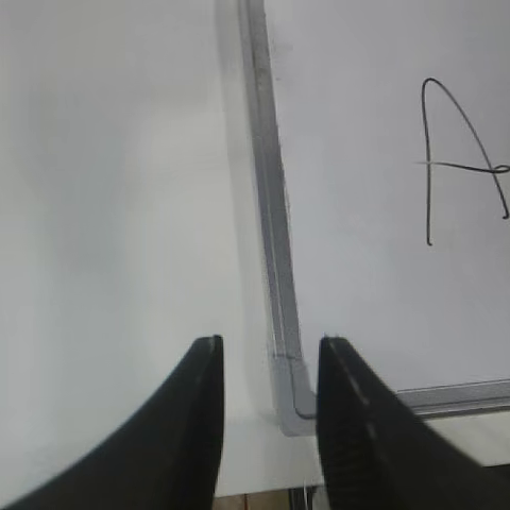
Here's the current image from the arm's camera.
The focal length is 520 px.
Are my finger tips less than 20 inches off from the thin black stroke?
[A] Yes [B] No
A
